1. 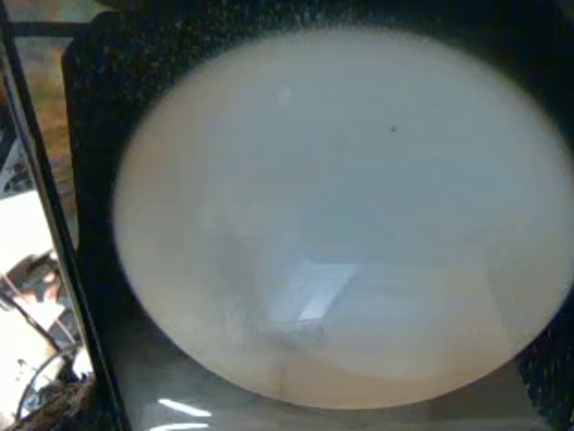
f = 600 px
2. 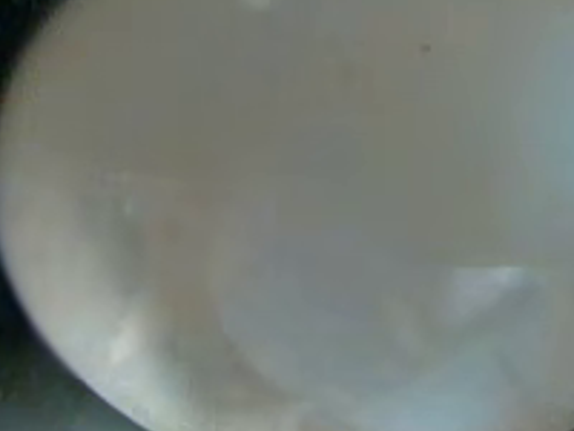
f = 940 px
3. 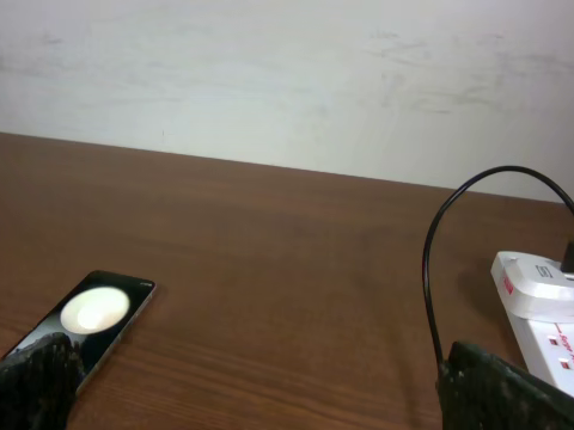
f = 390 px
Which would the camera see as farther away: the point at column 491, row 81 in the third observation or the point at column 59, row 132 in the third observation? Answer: The point at column 59, row 132 in the third observation is farther.
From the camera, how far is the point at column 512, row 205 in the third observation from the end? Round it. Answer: It's 7 centimetres away.
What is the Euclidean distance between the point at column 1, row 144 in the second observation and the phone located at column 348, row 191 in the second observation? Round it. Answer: Around 3 centimetres, point to point.
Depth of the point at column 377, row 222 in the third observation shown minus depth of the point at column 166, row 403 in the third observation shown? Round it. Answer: About 24 centimetres further away.
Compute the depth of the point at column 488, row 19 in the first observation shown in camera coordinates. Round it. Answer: 6 centimetres from the camera.
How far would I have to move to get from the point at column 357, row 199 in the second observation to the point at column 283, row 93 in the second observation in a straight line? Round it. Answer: roughly 1 centimetre
